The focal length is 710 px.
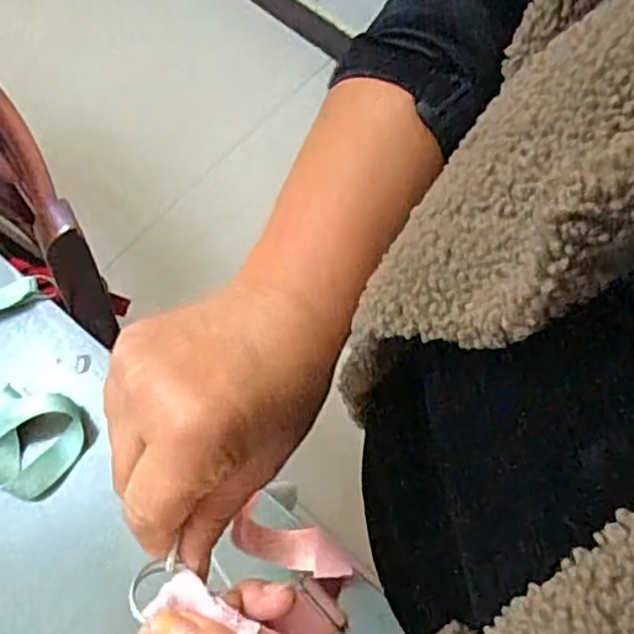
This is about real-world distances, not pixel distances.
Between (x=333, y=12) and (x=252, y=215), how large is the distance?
509mm

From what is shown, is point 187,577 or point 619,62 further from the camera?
point 187,577

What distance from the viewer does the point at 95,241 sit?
1.541 m

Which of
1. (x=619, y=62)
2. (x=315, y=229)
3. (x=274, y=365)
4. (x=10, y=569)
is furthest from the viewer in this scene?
(x=10, y=569)

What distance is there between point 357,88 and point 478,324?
169 mm

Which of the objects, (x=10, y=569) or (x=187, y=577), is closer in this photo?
(x=187, y=577)

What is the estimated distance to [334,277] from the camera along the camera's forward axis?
305mm

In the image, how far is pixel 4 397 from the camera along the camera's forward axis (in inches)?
23.31

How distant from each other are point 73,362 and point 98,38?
138.4 centimetres

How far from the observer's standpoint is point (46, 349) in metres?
0.611

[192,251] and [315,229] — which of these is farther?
[192,251]

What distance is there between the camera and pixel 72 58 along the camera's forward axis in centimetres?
174.8

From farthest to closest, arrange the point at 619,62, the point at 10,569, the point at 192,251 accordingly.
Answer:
1. the point at 192,251
2. the point at 10,569
3. the point at 619,62

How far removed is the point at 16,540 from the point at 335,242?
1.374 ft

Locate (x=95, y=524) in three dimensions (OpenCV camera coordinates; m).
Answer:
(-0.181, 0.169, 0.579)

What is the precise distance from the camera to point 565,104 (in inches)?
8.69

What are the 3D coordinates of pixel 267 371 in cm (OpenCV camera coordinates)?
(-1.9, 2.1, 27.5)

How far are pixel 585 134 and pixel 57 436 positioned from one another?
19.67 inches

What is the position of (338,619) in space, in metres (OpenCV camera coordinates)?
(0.009, 0.134, 0.316)

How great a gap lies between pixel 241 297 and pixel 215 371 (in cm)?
4.8

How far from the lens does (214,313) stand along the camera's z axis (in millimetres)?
296

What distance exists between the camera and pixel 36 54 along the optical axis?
1759mm

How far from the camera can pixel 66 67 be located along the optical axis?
1.778 metres
